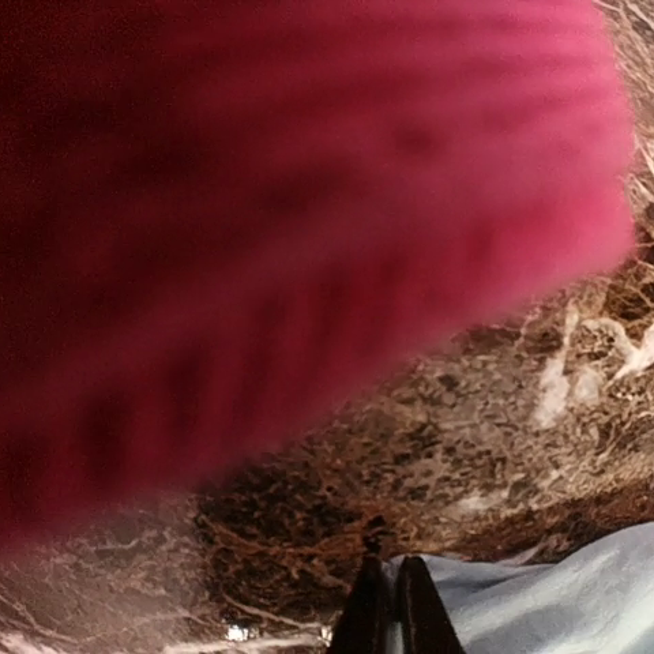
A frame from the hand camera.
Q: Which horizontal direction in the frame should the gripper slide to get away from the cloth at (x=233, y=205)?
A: right
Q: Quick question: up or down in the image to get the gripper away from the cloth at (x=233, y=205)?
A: down
